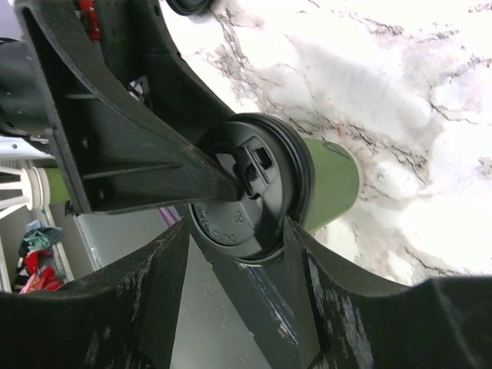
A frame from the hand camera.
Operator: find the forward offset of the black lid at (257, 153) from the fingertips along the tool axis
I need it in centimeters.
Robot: About 3 cm
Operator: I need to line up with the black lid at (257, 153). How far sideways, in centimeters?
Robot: Right: 1 cm
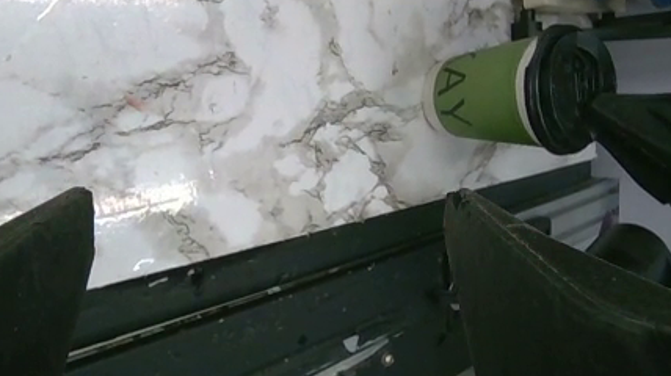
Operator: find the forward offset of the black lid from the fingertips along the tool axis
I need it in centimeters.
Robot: About 22 cm
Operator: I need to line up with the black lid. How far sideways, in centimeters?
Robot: Right: 20 cm
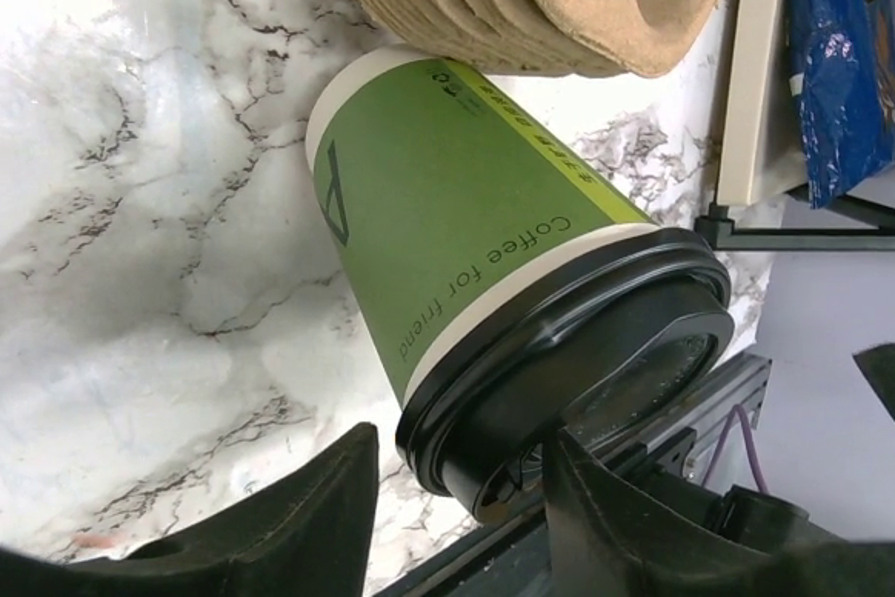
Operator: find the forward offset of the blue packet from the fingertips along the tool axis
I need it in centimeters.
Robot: About 29 cm
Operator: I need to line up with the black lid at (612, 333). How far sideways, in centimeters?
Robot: Right: 3 cm
